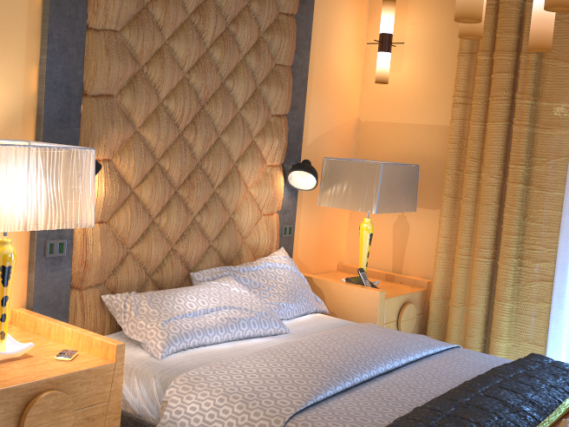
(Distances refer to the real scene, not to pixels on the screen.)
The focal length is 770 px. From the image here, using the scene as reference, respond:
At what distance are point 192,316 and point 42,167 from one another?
46.4 inches

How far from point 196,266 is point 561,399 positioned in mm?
1936

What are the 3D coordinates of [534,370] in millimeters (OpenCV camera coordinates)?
(1098, 687, 3401)

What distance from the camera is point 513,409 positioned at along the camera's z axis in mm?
2871

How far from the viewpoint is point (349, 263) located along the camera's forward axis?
5.42m

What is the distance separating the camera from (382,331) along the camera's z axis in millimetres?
3922

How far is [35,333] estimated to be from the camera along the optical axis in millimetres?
3196

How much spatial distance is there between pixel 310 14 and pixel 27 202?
258 cm

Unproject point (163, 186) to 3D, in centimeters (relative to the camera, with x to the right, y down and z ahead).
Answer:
(-60, -14, 381)

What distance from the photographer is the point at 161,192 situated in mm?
3804

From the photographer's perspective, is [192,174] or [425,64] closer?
[192,174]

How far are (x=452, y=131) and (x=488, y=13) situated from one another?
0.72 metres

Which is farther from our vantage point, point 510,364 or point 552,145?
point 552,145

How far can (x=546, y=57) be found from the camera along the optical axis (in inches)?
173

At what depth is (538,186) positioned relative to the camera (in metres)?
4.45

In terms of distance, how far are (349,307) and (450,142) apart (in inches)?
46.4

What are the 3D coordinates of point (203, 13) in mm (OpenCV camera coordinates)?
(-412, -1015, 3888)

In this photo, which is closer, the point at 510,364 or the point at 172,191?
the point at 510,364

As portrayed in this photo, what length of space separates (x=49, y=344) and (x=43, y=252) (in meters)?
0.47

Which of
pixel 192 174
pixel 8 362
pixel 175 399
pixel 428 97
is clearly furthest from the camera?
pixel 428 97

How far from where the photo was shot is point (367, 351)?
11.3ft

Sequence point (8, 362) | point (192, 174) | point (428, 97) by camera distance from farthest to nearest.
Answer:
point (428, 97) → point (192, 174) → point (8, 362)

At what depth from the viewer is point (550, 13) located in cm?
298
